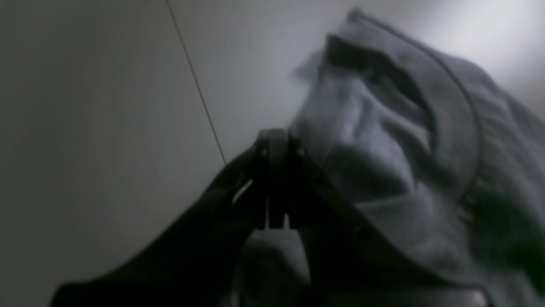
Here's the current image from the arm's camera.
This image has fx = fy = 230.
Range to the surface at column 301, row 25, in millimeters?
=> ~186mm.
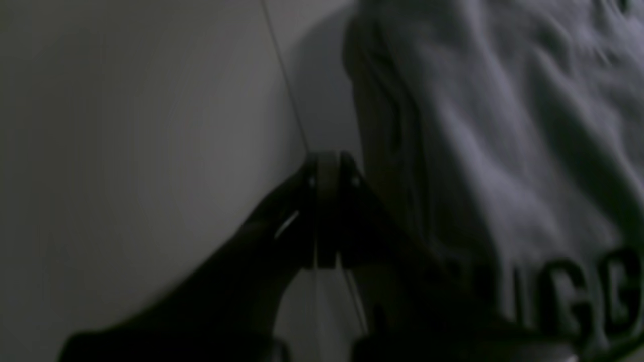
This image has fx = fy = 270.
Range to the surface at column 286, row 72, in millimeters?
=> ~165mm.
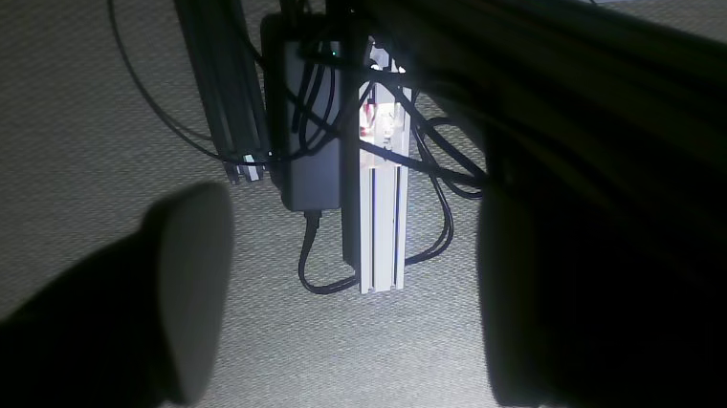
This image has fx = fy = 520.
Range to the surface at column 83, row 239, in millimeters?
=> ~650mm.
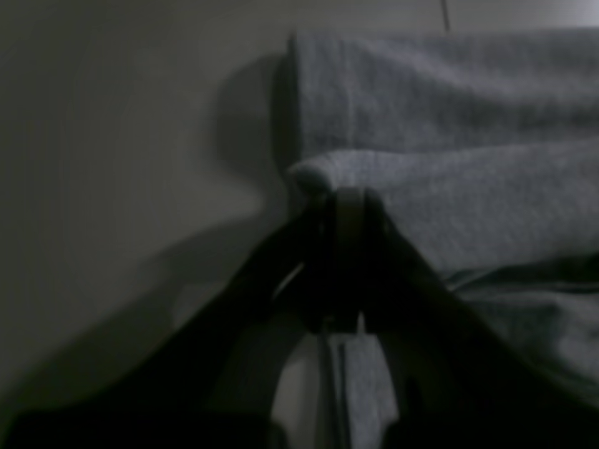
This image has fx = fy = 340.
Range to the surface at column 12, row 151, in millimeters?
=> ~139mm.
